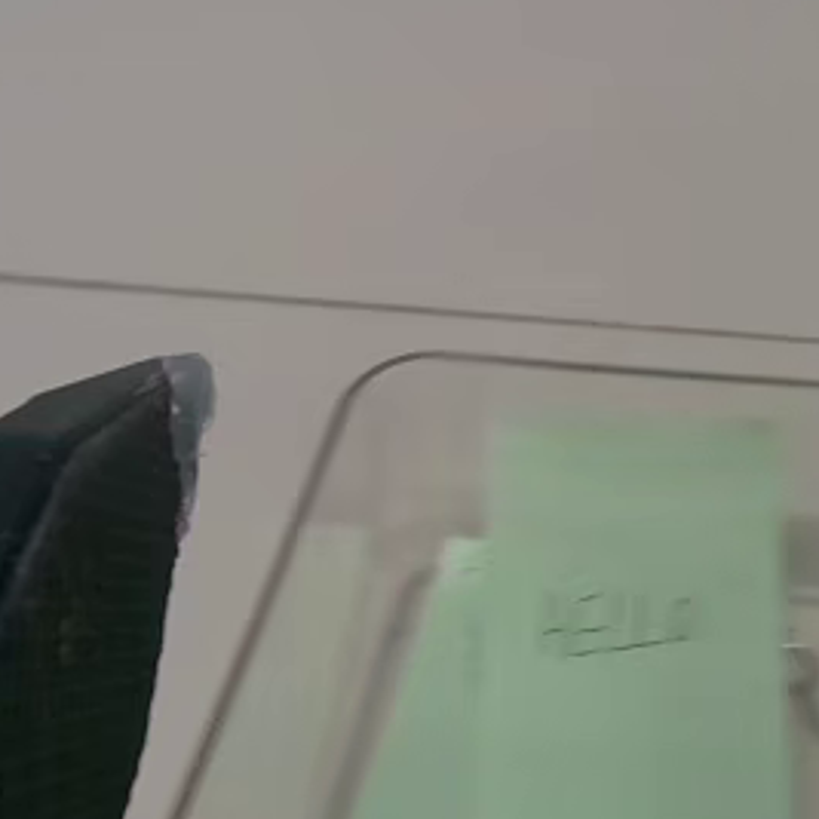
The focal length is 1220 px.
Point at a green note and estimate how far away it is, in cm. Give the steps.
Position in the image: (633, 691)
Edge pixels: (486, 659), (780, 659)
Size in pixels = 780 - 486 = 294 px
Physical size ~ 5.2 cm
Depth = focal length * physical size / size in pixels = 1220 * 5.2 / 294 = 21.6 cm
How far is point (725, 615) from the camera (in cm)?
22.0
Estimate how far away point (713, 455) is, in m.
0.247
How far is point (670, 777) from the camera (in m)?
0.200
